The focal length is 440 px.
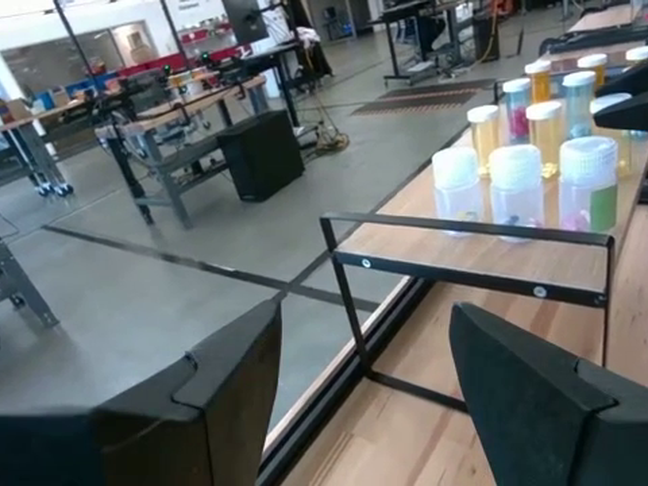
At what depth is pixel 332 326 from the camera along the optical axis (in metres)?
1.846

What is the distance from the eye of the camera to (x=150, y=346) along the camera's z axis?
202.3cm

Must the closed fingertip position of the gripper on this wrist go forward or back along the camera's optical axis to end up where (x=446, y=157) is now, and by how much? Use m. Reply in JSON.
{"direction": "forward", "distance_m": 0.199}

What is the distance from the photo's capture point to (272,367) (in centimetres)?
9.1

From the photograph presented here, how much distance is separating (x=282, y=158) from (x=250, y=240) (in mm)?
872

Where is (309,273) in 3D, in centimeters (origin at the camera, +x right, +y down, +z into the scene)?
(-7.1, 15.6, 225.6)

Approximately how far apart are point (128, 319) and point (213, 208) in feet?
4.389

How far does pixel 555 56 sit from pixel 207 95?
8.419 ft

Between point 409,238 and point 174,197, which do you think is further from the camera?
point 174,197

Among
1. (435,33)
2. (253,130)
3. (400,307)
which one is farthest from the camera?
(435,33)

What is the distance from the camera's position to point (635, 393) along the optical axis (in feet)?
0.203

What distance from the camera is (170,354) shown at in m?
1.929

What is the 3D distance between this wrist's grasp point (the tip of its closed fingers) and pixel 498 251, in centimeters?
21.2

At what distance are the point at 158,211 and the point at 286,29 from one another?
7.033 ft

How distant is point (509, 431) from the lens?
3.06 inches

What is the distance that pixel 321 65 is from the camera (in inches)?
185.82

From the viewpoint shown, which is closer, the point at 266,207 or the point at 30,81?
the point at 266,207

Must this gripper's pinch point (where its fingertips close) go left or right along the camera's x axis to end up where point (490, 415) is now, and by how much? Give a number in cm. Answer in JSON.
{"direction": "right", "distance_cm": 2.0}

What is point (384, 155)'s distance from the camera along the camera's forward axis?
3.377 m

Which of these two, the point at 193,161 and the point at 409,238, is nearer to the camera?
the point at 409,238

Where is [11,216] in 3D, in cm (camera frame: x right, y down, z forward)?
(-290.3, -24.5, 410.2)

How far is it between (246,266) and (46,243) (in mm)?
2105

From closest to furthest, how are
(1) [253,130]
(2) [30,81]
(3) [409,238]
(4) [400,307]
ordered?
(3) [409,238] < (4) [400,307] < (1) [253,130] < (2) [30,81]

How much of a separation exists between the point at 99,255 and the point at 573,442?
354.4cm

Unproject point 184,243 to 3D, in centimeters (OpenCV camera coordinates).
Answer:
(-94.5, 0.5, 298.6)

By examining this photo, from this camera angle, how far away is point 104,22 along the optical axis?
410.5 cm

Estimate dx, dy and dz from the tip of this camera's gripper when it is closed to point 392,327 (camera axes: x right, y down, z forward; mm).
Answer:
(59, 69, 349)
